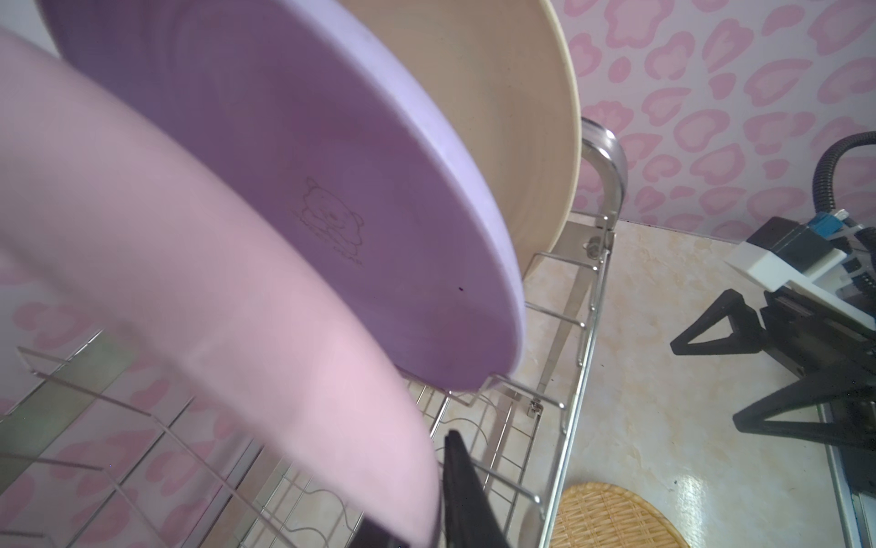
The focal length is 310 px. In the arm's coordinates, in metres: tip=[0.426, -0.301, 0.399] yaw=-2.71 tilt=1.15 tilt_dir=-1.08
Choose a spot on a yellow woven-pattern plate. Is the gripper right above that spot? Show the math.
Yellow woven-pattern plate: at (603, 516)
Where the gripper would land: (428, 446)
Offset right in the picture ~ 0.163 m
Offset up in the picture ~ -0.002 m
Picture right, in the arm's axes = (cos(yaw), sin(yaw)) = (cos(-2.71), sin(-2.71)) = (-0.908, -0.418)
Picture up, in the arm's axes = (-sin(yaw), cos(yaw)) = (0.418, -0.908)
Move = offset right * picture right + offset up * picture up = 0.163 * (-0.908, -0.418) + (-0.002) * (0.418, -0.908) = (-0.149, -0.066) m
New position = tip + move = (0.426, -0.301) + (-0.149, -0.066) = (0.277, -0.367) m
Distance to move = sqrt((-0.149)**2 + (-0.066)**2) = 0.163 m
Lined up (within 0.02 m)? 0.163 >= 0.02, so no
